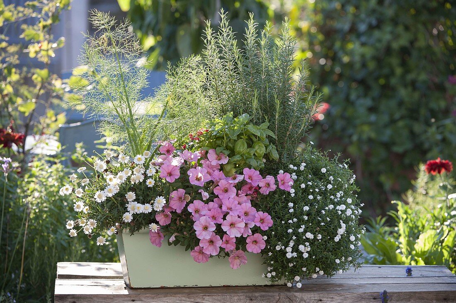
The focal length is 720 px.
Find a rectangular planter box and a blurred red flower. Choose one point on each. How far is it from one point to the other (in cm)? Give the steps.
Rectangular planter box: at (179, 265), depth ≈ 191.8 cm
Blurred red flower: at (438, 166), depth ≈ 274.7 cm
Gap across the image ≈ 96.9 cm
Depth gap = 274.7 - 191.8 = 82.9 cm
Straight-line distance = √(gap across the image² + depth gap²) = √(96.9² + 82.9²) = 127.5 cm
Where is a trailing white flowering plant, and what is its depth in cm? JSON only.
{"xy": [313, 221], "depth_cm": 192.5}
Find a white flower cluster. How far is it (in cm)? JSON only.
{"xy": [110, 190], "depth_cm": 183.8}
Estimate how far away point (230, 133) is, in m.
1.875
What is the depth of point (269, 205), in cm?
192.9
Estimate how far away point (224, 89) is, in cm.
204.6
